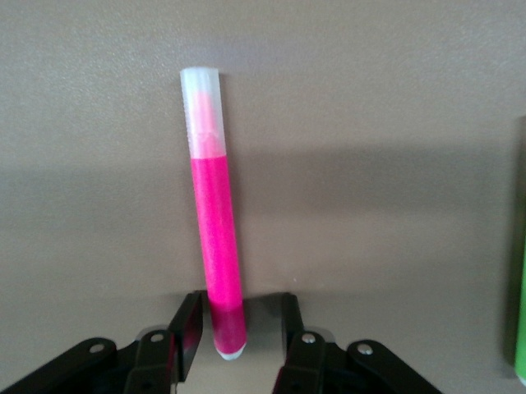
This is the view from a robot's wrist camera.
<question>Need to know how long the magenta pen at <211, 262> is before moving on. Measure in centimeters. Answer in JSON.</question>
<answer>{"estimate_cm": 13}</answer>
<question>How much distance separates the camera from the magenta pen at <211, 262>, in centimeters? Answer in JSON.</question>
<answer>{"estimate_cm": 14}</answer>
